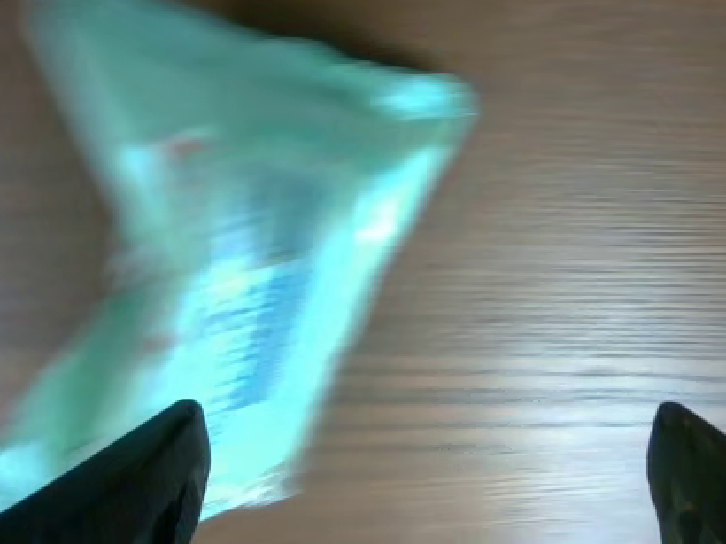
The gripper's remaining advance to be level with the teal plastic packet at <271, 146> is 5 cm.
Depth aside, aligning with the teal plastic packet at <271, 146> needs a move of 3 cm to the left and 3 cm up.
